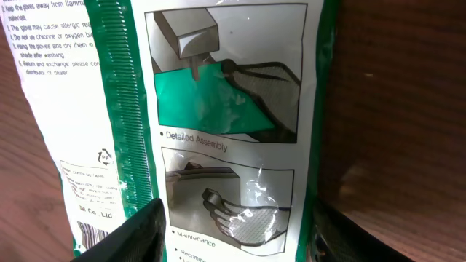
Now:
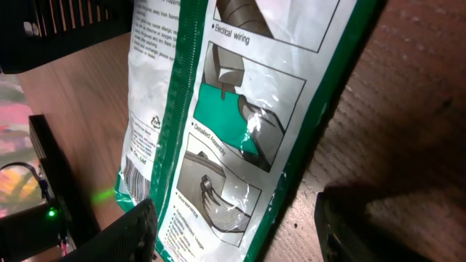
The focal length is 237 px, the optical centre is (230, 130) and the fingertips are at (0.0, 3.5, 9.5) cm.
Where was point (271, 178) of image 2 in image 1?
[301, 149]
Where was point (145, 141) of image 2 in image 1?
[100, 188]
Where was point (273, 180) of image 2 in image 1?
[304, 150]
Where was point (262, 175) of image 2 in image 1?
[288, 150]
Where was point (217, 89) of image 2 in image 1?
[182, 70]
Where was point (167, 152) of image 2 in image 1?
[137, 187]
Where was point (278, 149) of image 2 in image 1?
[298, 107]
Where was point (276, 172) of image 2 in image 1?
[304, 137]
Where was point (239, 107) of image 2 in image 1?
[228, 77]
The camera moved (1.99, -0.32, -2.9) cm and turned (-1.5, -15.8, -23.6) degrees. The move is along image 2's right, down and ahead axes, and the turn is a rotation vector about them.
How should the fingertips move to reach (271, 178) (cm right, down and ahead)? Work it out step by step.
In image 1: (301, 149)
Lens distortion: small
Corrected for the turn = (301, 149) rotated by (1.5, 15.8, 23.6) degrees = (363, 189)
Disparity in x = 363 - 271 = 92 px
Pixels from centre = 363 - 230 = 133 px
Depth = (focal length × move right - pixels from centre × move ahead) / disparity = (237 × 1.99 - 133 × (-2.9)) / 92 = (471.63 - (-385.7)) / 92 = 857.33 / 92 = 9.3 cm
Right of the camera = (x - centre x) × depth / focal length = (271 - 230) × 9.3 / 237 = 1.6 cm
Down from the camera = (y - centre y) × depth / focal length = (178 - 130) × 9.3 / 237 = 1.9 cm
From the fingertips = (right, down, depth) - fingertips = (1.6, 1.9, 9.3) - (0.0, 3.5, 9.5) = (1.6, -1.6, -0.2) cm
Between the fingers? maybe
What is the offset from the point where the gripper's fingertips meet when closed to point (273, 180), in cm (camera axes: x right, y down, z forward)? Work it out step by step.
In image 1: (304, 150)
Lens distortion: small
Corrected for the turn = (304, 150) rotated by (1.5, 15.8, 23.6) degrees = (366, 192)
Disparity in x = 366 - 273 = 93 px
Pixels from centre = 366 - 230 = 136 px
Depth = (focal length × move right - pixels from centre × move ahead) / disparity = (237 × 1.99 - 136 × (-2.9)) / 93 = (471.63 - (-394.4)) / 93 = 866.03 / 93 = 9.3 cm
Right of the camera = (x - centre x) × depth / focal length = (273 - 230) × 9.3 / 237 = 1.7 cm
Down from the camera = (y - centre y) × depth / focal length = (180 - 130) × 9.3 / 237 = 2.0 cm
From the fingertips = (right, down, depth) - fingertips = (1.7, 2.0, 9.3) - (0.0, 3.5, 9.5) = (1.7, -1.5, -0.2) cm
Between the fingers? maybe
